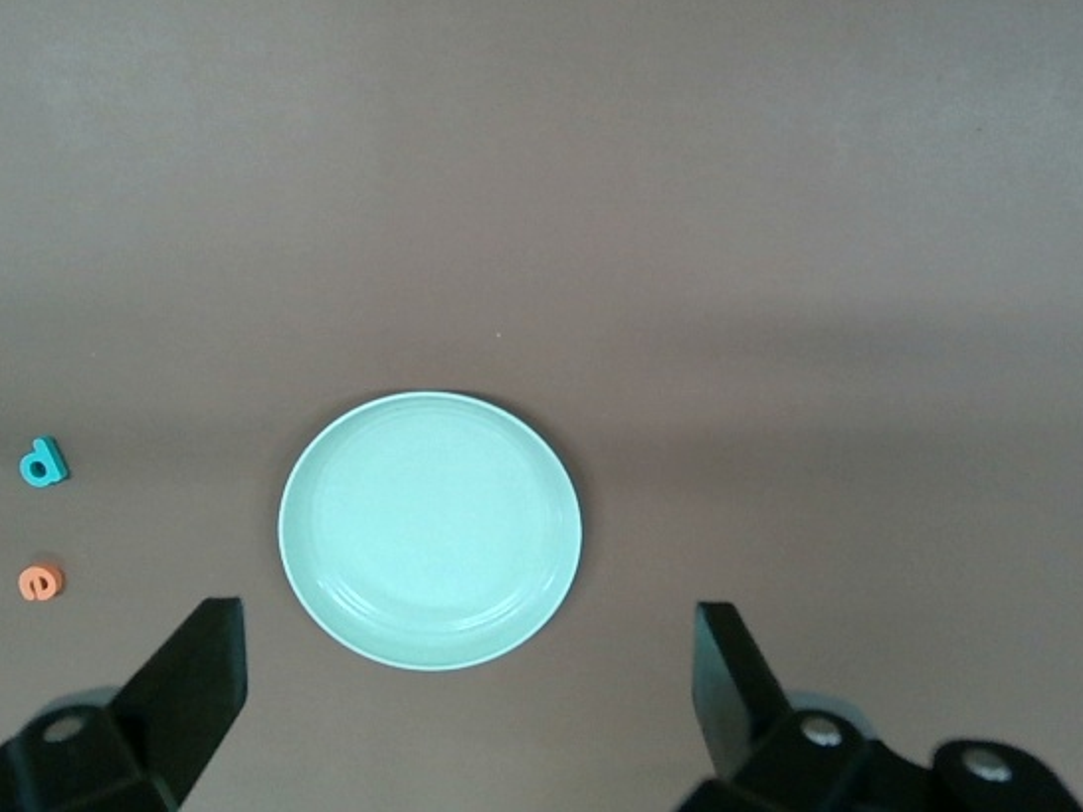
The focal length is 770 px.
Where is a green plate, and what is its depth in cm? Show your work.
Location: (428, 529)
Edges: (278, 531), (581, 531)
Size in pixels = 581 − 278 = 303 px
True size ≈ 19.9 cm
Depth = focal length × true size / size in pixels = 770 × 19.9 / 303 = 50.6 cm
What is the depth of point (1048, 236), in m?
0.493
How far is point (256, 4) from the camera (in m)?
0.458
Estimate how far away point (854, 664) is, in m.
0.553
